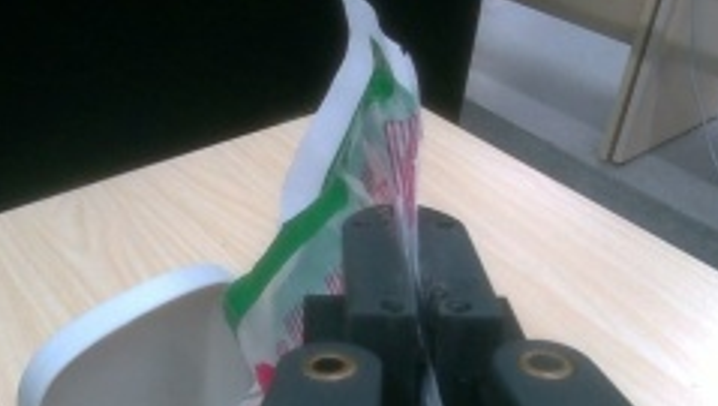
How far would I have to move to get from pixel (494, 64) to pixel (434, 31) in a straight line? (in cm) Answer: 103.0 cm
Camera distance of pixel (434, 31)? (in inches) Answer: 58.0 in
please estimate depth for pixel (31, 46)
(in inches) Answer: 30.2 in
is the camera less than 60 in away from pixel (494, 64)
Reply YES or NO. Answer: NO
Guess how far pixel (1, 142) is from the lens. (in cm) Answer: 79.4 cm
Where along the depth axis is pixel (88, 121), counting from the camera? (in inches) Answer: 33.8 in
